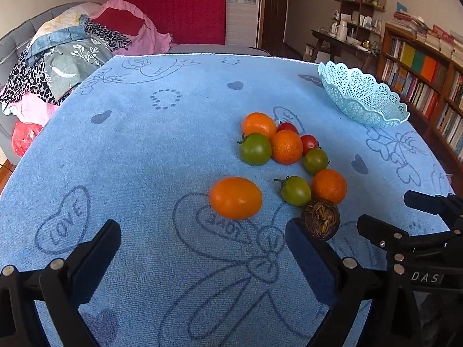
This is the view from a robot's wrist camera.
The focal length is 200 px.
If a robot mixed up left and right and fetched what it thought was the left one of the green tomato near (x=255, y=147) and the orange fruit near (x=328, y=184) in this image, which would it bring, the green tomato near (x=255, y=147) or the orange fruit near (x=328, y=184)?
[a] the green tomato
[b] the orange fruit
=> b
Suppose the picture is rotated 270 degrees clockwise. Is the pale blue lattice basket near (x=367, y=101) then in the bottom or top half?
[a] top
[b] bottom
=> a
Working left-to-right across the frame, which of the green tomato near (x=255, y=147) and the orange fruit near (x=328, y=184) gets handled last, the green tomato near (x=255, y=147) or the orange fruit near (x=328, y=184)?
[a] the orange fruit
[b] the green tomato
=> a
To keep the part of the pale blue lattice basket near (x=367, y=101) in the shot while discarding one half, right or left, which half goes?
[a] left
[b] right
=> a
